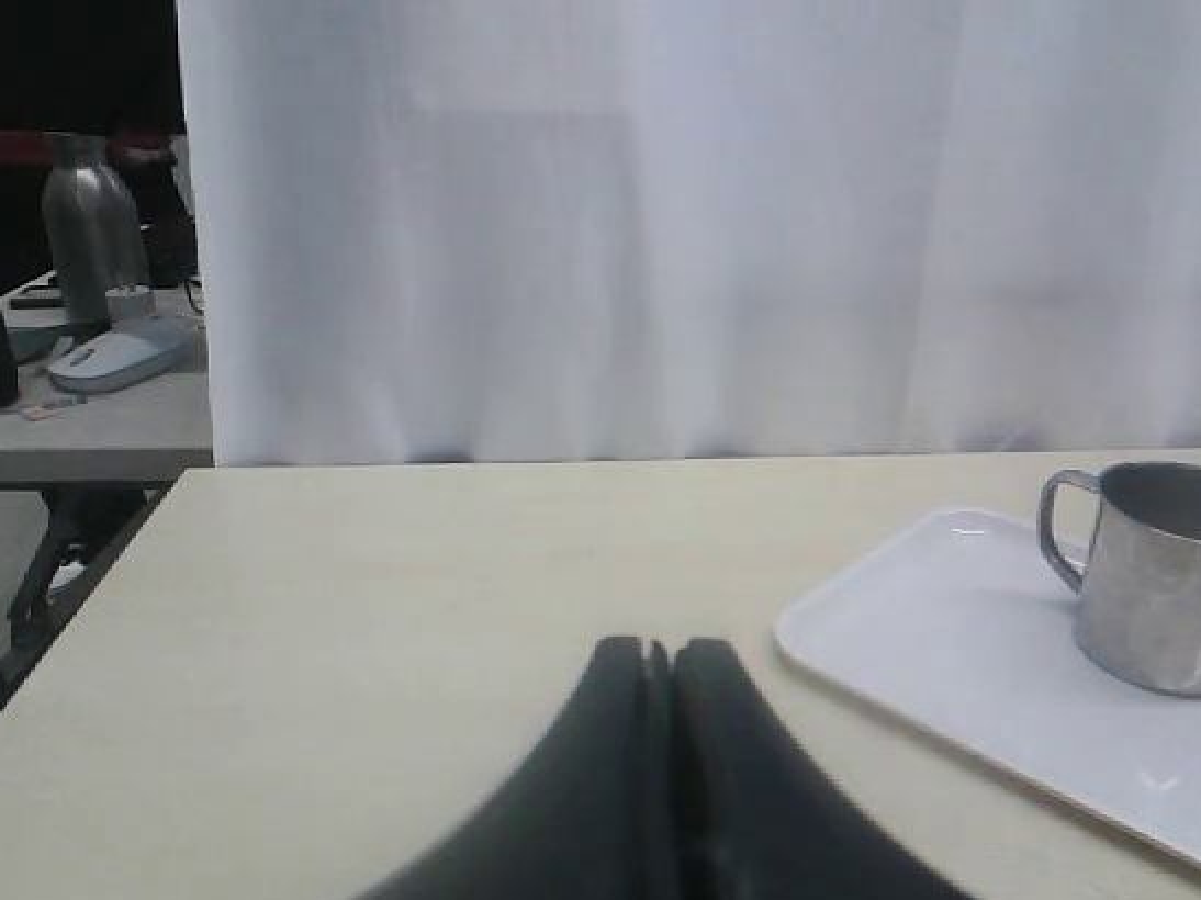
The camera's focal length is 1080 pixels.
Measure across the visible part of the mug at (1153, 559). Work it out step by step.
Real span ≈ 10.7 cm
Endpoints: (1115, 675), (1185, 465)
Span in pixels = √((1185 - 1115)² + (675 - 465)²) = 221 px
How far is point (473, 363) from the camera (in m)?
0.686
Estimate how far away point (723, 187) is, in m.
0.641
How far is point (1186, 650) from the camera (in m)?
0.476
